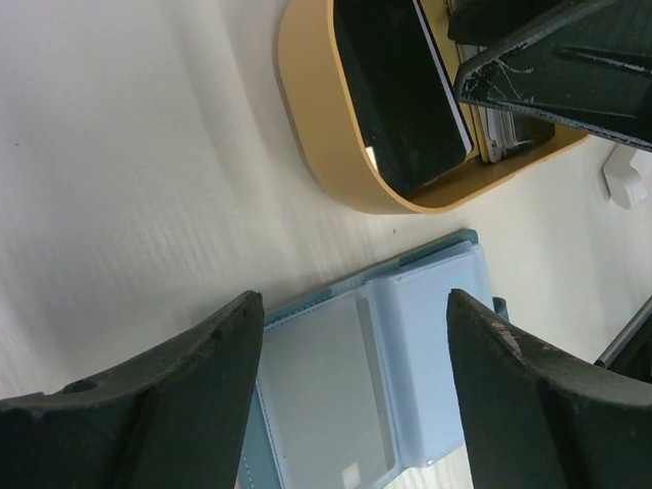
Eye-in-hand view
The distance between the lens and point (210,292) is 16.3 cm.
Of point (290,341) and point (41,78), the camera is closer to point (41,78).
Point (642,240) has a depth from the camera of 38.1 cm.
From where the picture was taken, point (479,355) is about 10.5 cm away.
